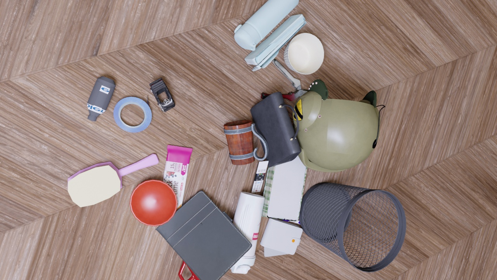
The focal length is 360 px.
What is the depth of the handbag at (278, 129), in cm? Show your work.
Endpoints: (267, 96), (289, 161)
True span ≈ 18.1 cm
Apparent span = √((289 - 267)² + (161 - 96)²) = 69 px
Distance = focal length × true span / apparent span = 360 × 18.1 / 69 = 94.4 cm
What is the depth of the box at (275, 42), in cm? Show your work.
Endpoints: (250, 64), (303, 16)
True span ≈ 20.2 cm
Apparent span = √((303 - 250)² + (64 - 16)²) = 72 px
Distance = focal length × true span / apparent span = 360 × 20.2 / 72 = 101.0 cm
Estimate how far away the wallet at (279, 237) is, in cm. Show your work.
Endpoints: (277, 219), (267, 257)
True span ≈ 11.7 cm
Apparent span = √((277 - 267)² + (257 - 219)²) = 39 px
Distance = focal length × true span / apparent span = 360 × 11.7 / 39 = 108.0 cm
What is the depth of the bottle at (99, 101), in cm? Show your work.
Endpoints: (108, 78), (91, 120)
True span ≈ 11.3 cm
Apparent span = √((108 - 91)² + (120 - 78)²) = 45 px
Distance = focal length × true span / apparent span = 360 × 11.3 / 45 = 90.4 cm
